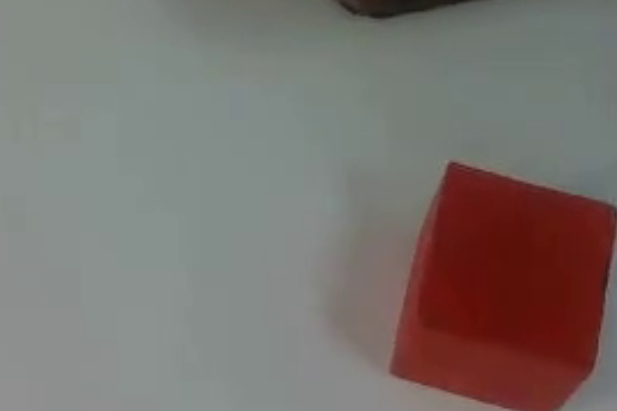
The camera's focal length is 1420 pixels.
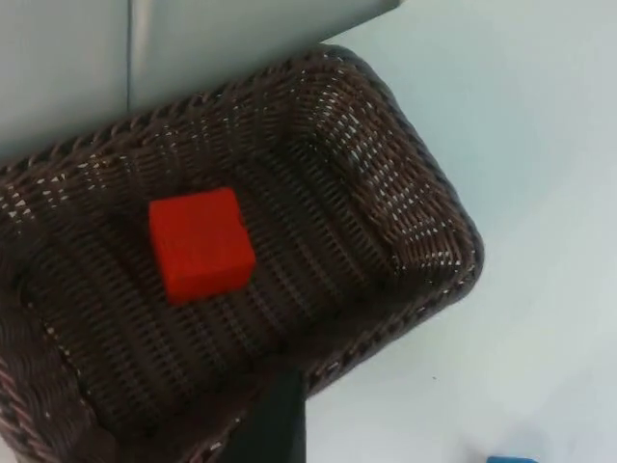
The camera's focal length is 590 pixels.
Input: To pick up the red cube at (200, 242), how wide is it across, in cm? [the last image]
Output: 5.1cm
